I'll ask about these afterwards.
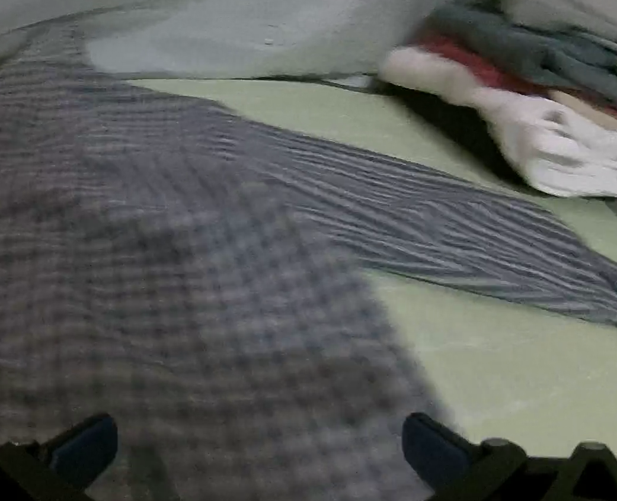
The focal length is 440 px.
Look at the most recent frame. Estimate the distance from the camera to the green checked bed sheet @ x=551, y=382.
Depth: 223 mm.
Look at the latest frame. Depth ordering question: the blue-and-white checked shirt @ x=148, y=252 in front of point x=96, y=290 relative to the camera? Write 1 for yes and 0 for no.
0
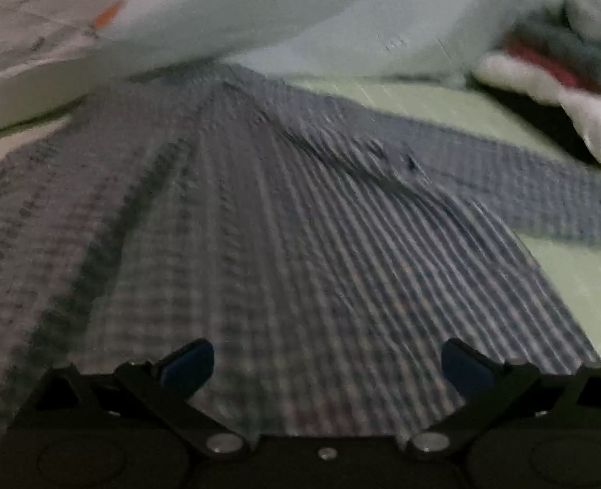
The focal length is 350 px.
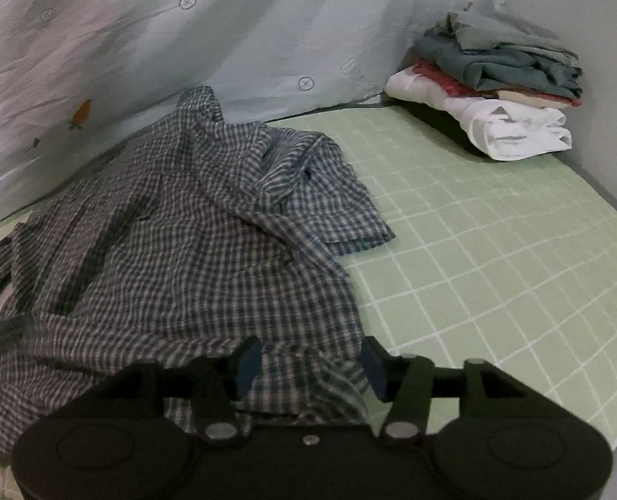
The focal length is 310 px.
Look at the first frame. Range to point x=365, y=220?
Estimated at 303 mm.
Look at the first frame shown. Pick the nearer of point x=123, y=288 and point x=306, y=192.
That would be point x=123, y=288.
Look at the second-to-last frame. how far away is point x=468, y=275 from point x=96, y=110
The distance is about 477 mm.
